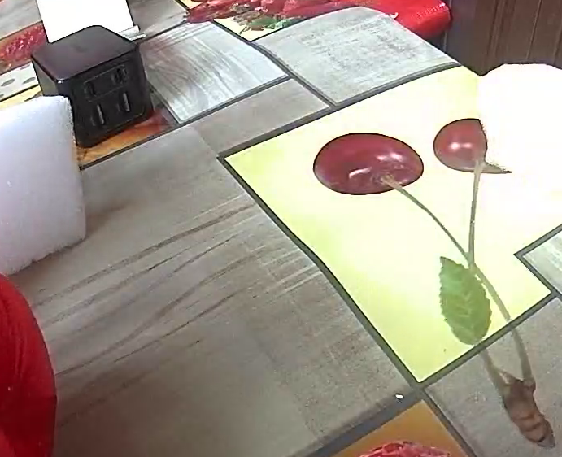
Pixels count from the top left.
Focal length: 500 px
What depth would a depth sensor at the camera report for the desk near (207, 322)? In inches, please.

about 5.5 inches

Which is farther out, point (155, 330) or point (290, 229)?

point (290, 229)

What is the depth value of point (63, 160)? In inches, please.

about 6.0 inches

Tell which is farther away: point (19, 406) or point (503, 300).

point (503, 300)

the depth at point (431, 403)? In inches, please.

about 4.5 inches

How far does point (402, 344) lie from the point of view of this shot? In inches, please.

about 5.1 inches

